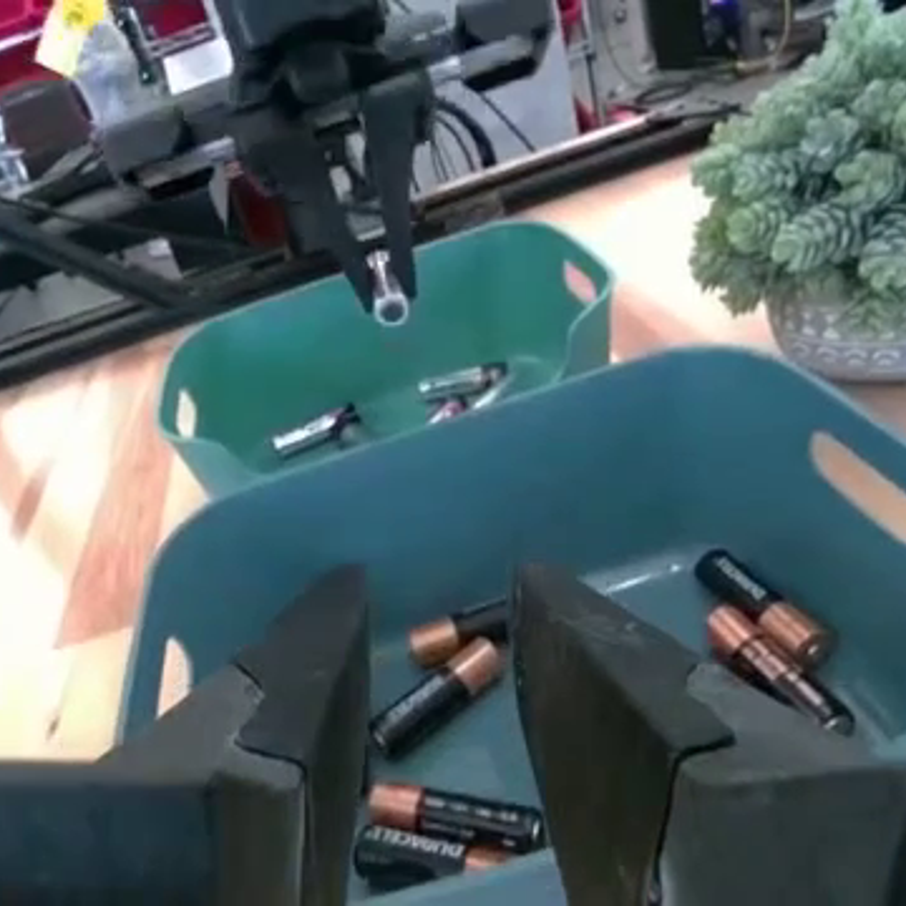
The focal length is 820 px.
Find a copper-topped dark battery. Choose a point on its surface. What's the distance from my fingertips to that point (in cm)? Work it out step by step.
Where the fingertips would meet: at (432, 601), depth ≈ 10.9 cm
Copper-topped dark battery: at (723, 575), depth ≈ 26.5 cm
Ahead = object depth - fingertip depth = 26.5 - 10.9 = 15.6 cm
Right of the fingertips ≈ 11.0 cm
Down from the fingertips ≈ 1.8 cm
Straight-line distance = sqrt(ahead^2 + right^2 + down^2) = sqrt(15.6^2 + 11.0^2 + 1.8^2) = 19.2 cm
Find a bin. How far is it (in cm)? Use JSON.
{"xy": [650, 464], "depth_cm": 28.0}
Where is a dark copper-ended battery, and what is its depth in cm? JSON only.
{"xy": [436, 814], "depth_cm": 22.7}
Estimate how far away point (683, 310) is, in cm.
46.8
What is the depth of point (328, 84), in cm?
30.7
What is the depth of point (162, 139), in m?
0.317
